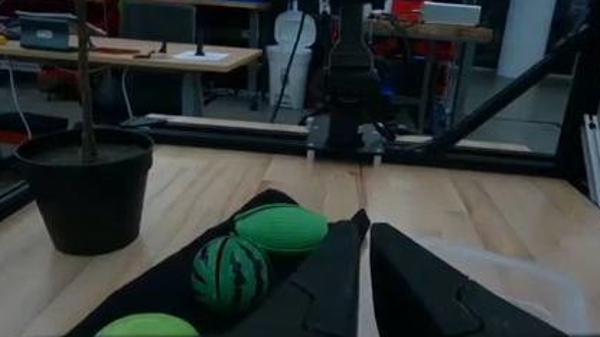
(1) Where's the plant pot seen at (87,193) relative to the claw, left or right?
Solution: left
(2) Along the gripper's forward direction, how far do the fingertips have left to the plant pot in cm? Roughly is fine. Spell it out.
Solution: thirty centimetres
